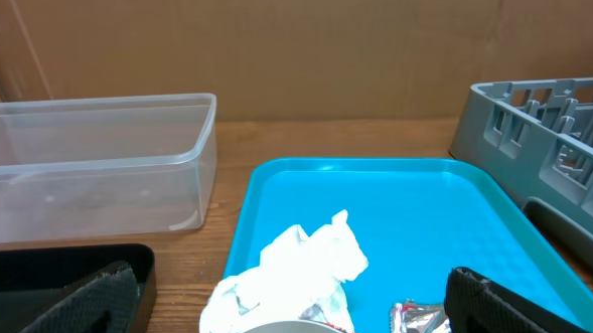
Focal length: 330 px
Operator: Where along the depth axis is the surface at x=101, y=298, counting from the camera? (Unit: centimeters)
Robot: It's roughly 7.8 cm from the lens.
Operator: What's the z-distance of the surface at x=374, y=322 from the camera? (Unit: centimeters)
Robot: Around 26.2 cm.
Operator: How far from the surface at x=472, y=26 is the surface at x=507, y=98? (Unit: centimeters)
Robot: About 15.9 cm, straight-line.
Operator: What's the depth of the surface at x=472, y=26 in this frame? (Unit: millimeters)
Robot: The camera is 547 mm from the surface at x=472, y=26.
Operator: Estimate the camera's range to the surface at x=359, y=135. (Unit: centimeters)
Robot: Its depth is about 56.4 cm.
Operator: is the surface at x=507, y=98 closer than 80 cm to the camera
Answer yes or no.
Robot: Yes
